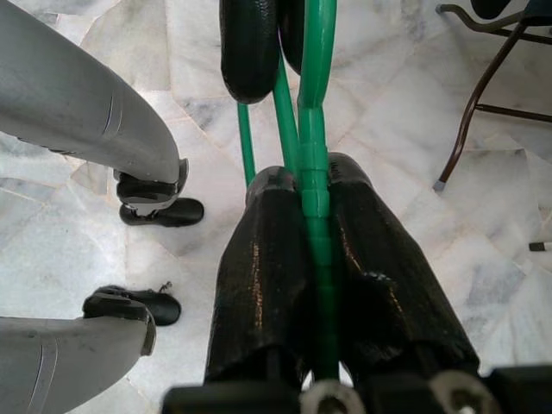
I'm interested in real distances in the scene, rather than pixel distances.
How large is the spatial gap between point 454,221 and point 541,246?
0.227 metres

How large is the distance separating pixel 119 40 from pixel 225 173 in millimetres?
392

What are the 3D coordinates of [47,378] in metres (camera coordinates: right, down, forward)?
(-0.160, 0.123, 0.241)

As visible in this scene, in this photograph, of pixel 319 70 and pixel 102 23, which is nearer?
pixel 319 70

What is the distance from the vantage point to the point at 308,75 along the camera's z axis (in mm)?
76

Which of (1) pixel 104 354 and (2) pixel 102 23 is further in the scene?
(2) pixel 102 23

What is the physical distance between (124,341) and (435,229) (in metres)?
0.798

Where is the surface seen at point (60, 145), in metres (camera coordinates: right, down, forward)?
(-0.164, -0.043, 0.262)

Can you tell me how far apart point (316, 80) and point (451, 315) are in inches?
2.17

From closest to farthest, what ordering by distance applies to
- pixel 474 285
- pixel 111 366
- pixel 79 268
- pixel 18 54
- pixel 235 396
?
1. pixel 235 396
2. pixel 18 54
3. pixel 111 366
4. pixel 79 268
5. pixel 474 285

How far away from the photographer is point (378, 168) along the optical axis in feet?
3.030

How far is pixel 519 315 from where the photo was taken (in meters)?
0.841

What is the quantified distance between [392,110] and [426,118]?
9.6 centimetres

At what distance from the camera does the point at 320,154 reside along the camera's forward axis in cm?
7.7

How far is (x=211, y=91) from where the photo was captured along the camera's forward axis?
0.761 meters

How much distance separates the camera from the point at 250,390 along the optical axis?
6.1cm

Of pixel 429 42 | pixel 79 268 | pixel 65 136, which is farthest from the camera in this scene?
pixel 429 42

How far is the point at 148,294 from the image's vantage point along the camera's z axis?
0.653 meters

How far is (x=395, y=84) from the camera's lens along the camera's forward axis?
984 millimetres

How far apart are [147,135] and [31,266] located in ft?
1.684

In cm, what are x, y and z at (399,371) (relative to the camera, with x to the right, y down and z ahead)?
(2.3, 3.2, 6.6)

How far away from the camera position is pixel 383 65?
39.76 inches

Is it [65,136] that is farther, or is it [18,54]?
[65,136]
